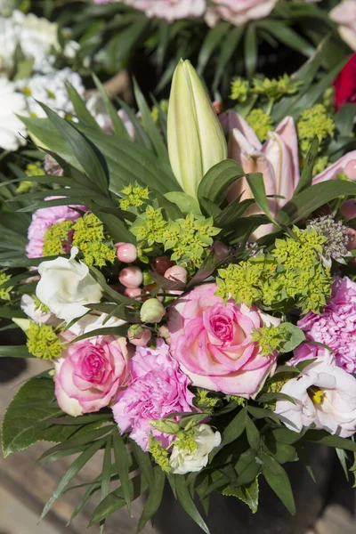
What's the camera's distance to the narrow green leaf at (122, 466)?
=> 53.7 cm
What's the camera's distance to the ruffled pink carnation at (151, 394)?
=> 52.2 cm
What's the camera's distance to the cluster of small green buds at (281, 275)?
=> 50.8 cm
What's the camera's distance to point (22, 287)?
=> 57.6 cm
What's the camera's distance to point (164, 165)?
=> 61.9 cm
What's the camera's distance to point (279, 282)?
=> 50.5 cm
